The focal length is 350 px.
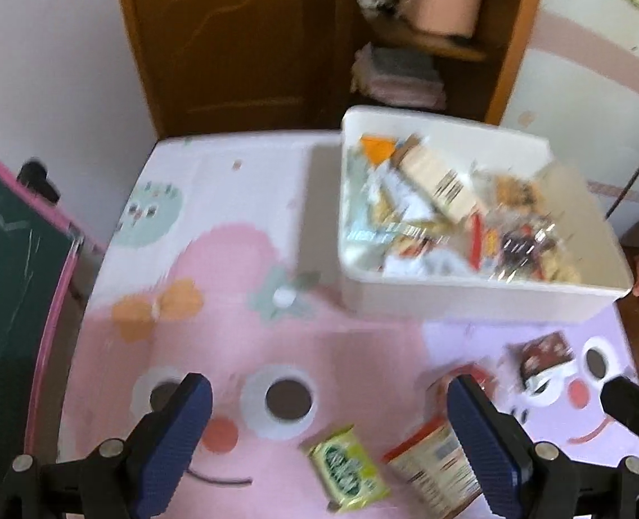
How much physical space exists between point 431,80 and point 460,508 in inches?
47.48

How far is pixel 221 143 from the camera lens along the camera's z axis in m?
0.499

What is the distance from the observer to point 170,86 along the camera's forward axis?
133.2 cm

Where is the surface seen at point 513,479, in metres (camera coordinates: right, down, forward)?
(0.046, 0.051, 0.059)

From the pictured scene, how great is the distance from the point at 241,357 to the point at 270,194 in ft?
0.699

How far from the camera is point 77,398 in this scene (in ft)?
0.889

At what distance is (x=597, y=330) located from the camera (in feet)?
1.031

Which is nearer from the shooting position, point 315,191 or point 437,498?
point 437,498

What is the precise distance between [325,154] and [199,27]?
1.143 metres

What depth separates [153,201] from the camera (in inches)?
16.85

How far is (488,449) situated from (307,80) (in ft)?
5.056

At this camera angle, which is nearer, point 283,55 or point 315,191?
point 315,191

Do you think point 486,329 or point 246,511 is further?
point 486,329

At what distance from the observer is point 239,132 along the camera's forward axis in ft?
5.136

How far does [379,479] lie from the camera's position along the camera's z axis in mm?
229

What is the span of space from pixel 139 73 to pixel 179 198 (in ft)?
4.112

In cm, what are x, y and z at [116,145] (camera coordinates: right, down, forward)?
(-80.6, -47.1, 116.0)

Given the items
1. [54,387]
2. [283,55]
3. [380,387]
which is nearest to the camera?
[380,387]

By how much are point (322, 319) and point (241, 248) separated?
125 millimetres

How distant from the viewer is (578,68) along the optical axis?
640 mm

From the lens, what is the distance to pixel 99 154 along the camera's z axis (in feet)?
3.441

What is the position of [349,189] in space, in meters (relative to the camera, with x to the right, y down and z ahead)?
(0.033, -0.079, 0.381)

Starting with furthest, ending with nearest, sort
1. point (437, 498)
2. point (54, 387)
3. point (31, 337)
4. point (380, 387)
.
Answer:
point (54, 387), point (31, 337), point (380, 387), point (437, 498)
